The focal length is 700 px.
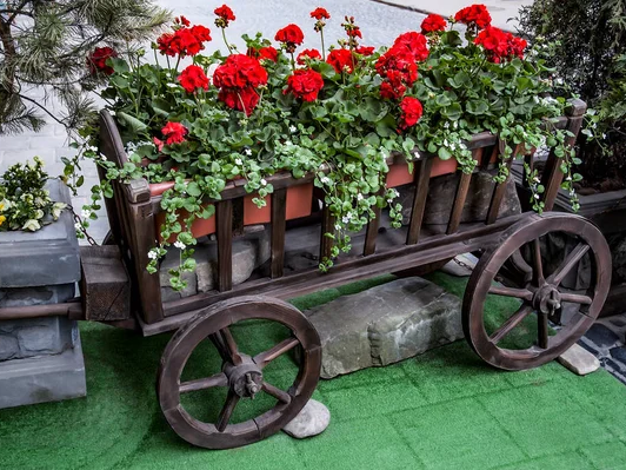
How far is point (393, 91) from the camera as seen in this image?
2280mm

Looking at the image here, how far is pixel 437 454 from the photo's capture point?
2527 millimetres

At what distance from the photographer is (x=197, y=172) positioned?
7.08 ft

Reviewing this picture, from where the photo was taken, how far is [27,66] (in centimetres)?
207

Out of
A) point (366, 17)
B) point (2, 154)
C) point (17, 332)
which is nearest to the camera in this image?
point (17, 332)

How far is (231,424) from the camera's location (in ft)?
8.22

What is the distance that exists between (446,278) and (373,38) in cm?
455

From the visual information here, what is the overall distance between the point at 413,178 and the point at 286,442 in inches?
41.5

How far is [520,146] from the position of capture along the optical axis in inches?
100

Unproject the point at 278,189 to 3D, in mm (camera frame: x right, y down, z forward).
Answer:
(-108, -143, 2189)

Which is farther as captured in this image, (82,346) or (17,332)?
(82,346)

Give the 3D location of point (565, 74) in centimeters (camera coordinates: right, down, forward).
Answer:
(118, -75, 329)

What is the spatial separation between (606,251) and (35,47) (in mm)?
2230

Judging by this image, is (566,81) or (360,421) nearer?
(360,421)

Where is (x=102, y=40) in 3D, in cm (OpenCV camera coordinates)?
(-70, -64, 232)

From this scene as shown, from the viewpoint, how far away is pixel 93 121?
240 centimetres

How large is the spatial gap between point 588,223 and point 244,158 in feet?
4.67

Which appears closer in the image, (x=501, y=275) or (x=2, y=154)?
(x=501, y=275)

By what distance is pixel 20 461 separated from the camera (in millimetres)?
2384

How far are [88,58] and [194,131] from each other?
48cm

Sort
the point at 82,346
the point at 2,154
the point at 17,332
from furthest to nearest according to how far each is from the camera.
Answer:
the point at 2,154
the point at 82,346
the point at 17,332

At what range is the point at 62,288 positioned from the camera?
96.8 inches

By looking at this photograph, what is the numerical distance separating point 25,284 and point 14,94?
2.06ft
